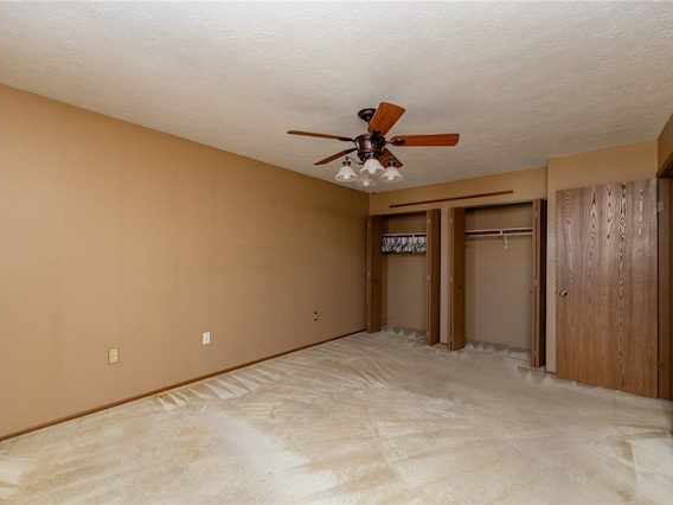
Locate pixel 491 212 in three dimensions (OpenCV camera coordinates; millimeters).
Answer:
(2256, -581, 4913)

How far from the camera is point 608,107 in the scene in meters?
2.54

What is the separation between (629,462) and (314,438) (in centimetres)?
201

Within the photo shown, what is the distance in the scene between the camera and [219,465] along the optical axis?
6.76 feet

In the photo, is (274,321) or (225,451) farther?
(274,321)

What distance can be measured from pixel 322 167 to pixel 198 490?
11.1ft

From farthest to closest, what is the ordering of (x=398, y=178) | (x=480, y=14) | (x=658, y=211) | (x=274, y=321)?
1. (x=274, y=321)
2. (x=658, y=211)
3. (x=398, y=178)
4. (x=480, y=14)

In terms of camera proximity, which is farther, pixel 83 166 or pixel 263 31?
pixel 83 166

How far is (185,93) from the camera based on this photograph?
2.36 m

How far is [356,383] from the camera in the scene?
11.0 feet

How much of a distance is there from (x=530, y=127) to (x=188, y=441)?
3.68 m

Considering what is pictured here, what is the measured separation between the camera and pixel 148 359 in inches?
119

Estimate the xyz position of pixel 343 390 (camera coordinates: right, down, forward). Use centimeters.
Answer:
(6, 132, 319)

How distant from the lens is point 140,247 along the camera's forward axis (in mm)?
2976

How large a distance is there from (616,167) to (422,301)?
3.04 m

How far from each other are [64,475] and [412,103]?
328cm

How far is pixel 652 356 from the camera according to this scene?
311 cm

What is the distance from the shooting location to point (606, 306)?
3.35 meters

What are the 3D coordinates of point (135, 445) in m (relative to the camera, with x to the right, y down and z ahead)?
(-1.36, 1.30, 2.24)

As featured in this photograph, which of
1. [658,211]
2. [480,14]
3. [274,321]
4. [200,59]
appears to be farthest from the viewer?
[274,321]

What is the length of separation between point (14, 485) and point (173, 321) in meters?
1.52

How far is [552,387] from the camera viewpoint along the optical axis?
3331 millimetres
